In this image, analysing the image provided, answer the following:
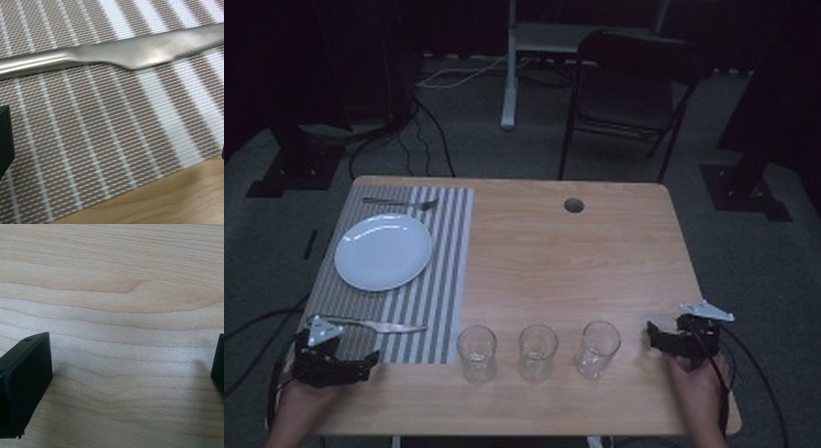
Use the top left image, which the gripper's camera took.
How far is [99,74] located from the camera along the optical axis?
0.407 feet

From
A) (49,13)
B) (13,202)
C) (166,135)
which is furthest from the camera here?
(49,13)

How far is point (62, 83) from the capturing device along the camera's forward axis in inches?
4.70

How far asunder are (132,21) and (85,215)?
0.380 feet

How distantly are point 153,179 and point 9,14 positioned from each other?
0.420ft

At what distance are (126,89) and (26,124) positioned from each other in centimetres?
5.6

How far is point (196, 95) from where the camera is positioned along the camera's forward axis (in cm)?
12.5

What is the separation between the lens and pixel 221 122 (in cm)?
12.0

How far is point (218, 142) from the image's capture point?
4.55 inches

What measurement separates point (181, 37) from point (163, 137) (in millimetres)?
63

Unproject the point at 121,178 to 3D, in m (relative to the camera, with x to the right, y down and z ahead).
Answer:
(0.004, 0.030, 0.103)

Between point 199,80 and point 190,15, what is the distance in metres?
0.05

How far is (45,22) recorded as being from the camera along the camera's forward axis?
13.6cm

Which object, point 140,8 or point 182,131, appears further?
point 140,8

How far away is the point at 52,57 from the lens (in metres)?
0.12

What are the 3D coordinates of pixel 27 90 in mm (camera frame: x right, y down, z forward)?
(-45, -11, 115)

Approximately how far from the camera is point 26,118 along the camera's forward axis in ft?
0.36

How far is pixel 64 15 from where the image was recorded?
13.9cm

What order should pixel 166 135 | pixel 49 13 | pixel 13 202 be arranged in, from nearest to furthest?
1. pixel 13 202
2. pixel 166 135
3. pixel 49 13

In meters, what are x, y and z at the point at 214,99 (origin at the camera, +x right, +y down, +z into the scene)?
(0.056, -0.007, 0.126)

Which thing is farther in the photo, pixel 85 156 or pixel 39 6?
pixel 39 6
